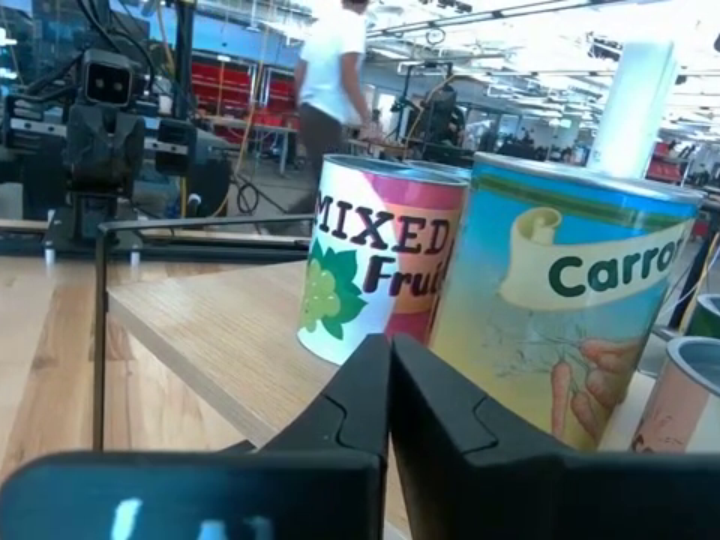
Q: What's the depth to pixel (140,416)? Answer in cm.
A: 37.3 cm
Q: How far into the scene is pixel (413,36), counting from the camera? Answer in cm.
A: 500.8 cm
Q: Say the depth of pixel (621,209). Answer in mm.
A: 126 mm
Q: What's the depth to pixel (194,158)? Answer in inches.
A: 22.4 in
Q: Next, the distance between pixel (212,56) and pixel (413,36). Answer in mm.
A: 2045 mm
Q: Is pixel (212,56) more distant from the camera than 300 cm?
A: yes
